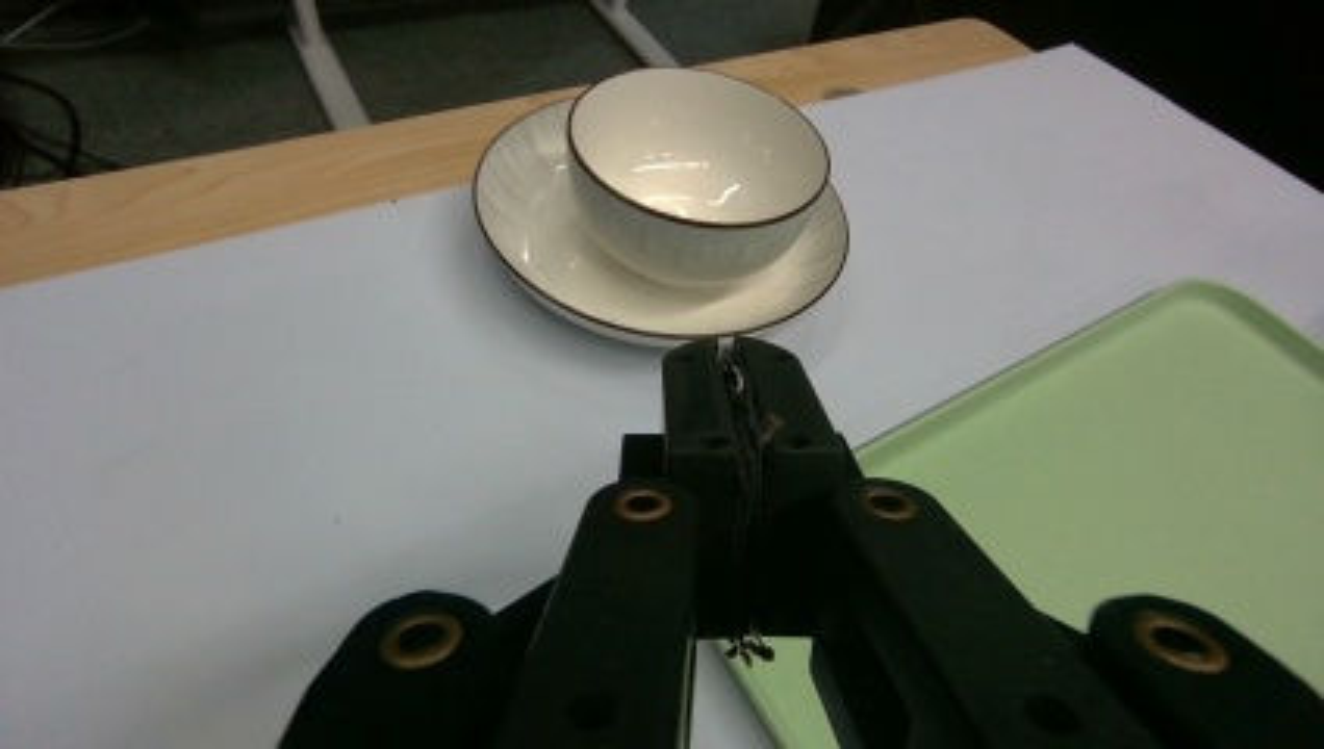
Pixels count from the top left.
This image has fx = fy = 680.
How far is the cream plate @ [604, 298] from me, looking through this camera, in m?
0.311 meters.
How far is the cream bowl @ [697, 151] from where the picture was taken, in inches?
13.0 inches.
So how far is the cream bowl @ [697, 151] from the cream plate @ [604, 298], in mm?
89 millimeters.
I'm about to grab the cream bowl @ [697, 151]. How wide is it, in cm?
10.8 centimeters.
